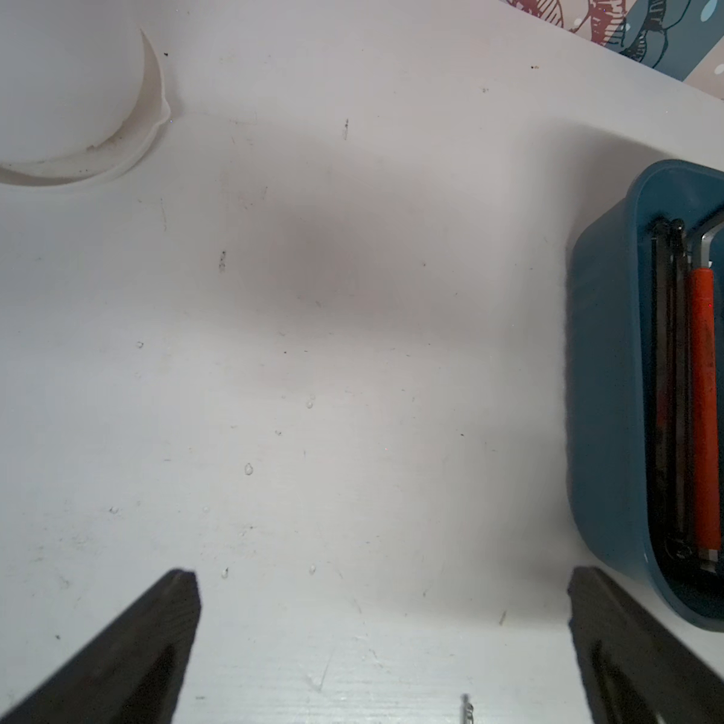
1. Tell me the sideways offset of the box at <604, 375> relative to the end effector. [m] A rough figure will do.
right: 0.13
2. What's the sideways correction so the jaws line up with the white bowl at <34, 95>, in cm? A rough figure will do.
left: 14
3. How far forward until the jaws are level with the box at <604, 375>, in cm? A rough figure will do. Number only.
14
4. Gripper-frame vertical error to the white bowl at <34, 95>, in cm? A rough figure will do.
up: 10
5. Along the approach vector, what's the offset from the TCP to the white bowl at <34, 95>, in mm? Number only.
123
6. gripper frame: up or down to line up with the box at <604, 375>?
down
